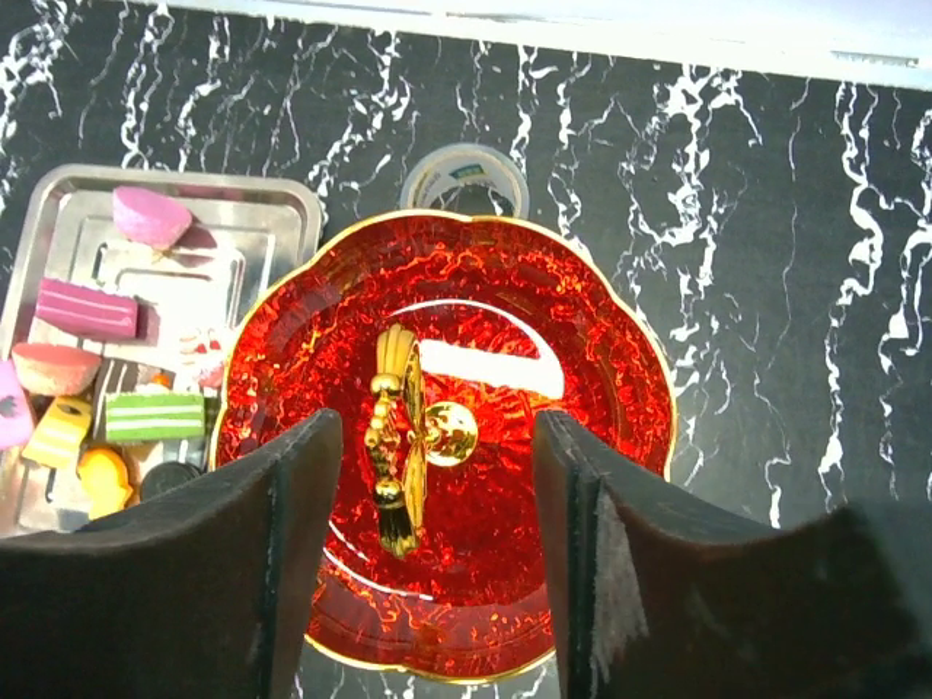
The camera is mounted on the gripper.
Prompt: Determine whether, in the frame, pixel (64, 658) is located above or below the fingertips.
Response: In the frame, pixel (64, 658) is below the fingertips.

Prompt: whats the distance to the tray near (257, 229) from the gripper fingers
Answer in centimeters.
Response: It measures 38.6 cm.

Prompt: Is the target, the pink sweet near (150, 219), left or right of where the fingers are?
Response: The pink sweet near (150, 219)? left.

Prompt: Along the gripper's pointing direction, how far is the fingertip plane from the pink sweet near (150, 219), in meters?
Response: The pink sweet near (150, 219) is 0.278 m ahead.

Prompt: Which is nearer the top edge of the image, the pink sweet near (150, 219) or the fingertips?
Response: The pink sweet near (150, 219) is nearer the top of the image than the fingertips.

